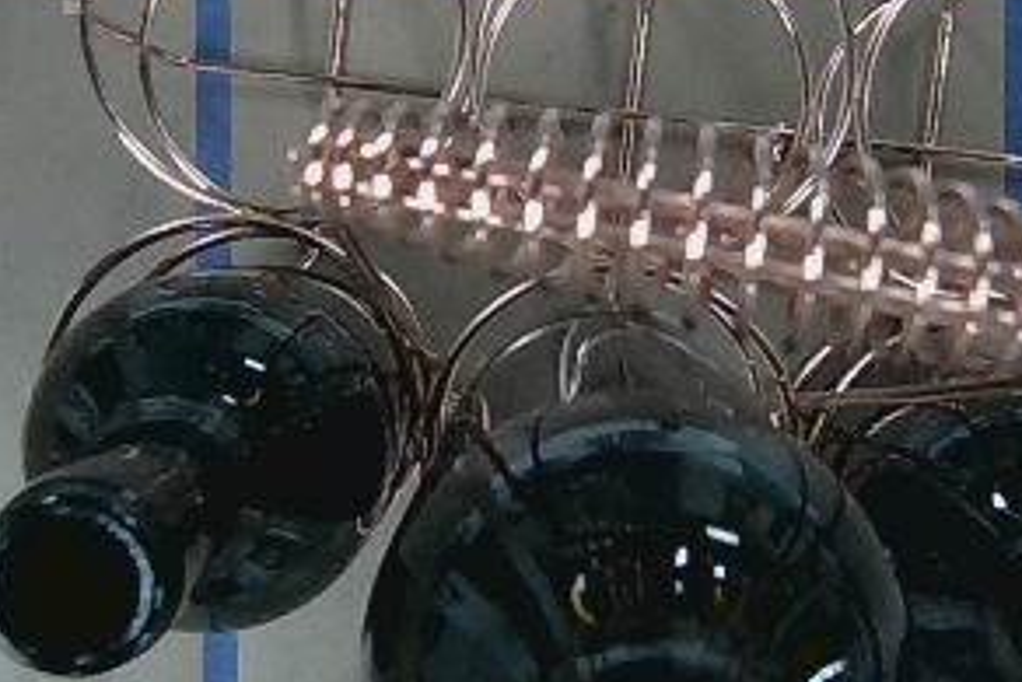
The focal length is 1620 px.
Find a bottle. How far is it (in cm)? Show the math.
Position in the image: (215, 414)
Edge pixels: (129, 293), (232, 627)
Span in the image = sqrt((232 - 129)**2 + (627 - 293)**2) = 350 px
Physical span ~ 6.7 cm
Distance from the camera = focal length * physical span / span in the image = 1620 * 6.7 / 350 = 31.0 cm
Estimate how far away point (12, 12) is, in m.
0.47
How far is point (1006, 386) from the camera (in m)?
0.32
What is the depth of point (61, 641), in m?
0.22
